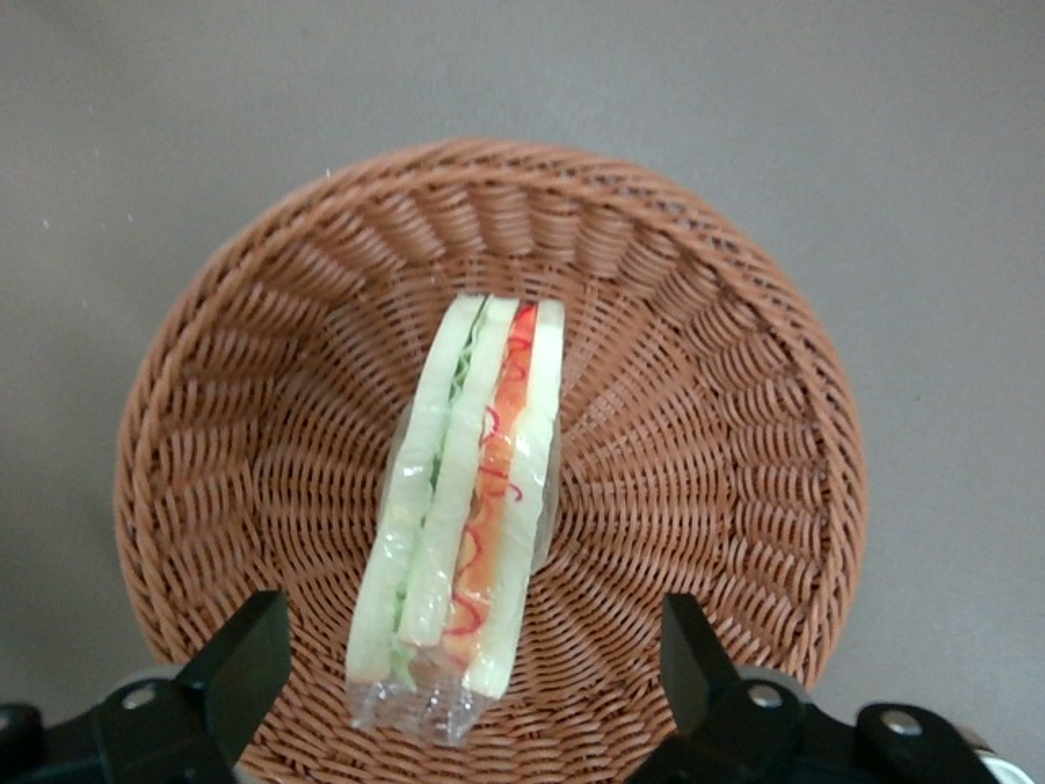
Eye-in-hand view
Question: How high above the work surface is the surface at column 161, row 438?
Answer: approximately 4.9 cm

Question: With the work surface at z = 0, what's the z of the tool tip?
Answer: approximately 13.8 cm

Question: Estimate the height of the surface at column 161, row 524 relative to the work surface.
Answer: approximately 4.8 cm

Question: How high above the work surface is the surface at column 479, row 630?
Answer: approximately 12.5 cm

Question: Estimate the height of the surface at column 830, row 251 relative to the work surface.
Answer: approximately 0.0 cm

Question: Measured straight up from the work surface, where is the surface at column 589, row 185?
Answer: approximately 5.7 cm

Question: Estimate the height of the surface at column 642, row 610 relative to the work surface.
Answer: approximately 1.5 cm

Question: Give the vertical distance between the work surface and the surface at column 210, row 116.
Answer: approximately 0.0 cm

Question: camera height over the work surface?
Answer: approximately 29.1 cm

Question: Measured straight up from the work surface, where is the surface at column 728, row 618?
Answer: approximately 2.6 cm

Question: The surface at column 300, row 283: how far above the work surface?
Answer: approximately 3.6 cm

